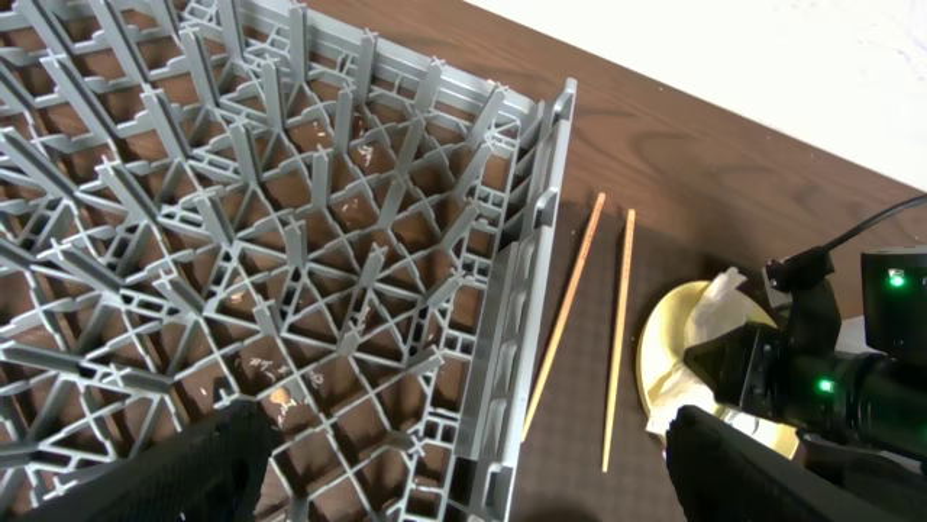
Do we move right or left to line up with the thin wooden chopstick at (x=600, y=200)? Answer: Looks like right.
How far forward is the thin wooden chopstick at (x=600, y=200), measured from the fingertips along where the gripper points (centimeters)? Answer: 36.9 centimeters forward.
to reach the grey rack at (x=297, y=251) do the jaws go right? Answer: nope
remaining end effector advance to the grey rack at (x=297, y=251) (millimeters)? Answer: 219 millimeters in the pointing direction.
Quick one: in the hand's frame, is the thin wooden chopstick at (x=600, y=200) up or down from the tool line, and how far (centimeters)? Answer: You'd move 7.7 centimeters down.
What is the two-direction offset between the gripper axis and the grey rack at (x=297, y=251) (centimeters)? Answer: Shift 11.5 centimeters left and 6.2 centimeters down.
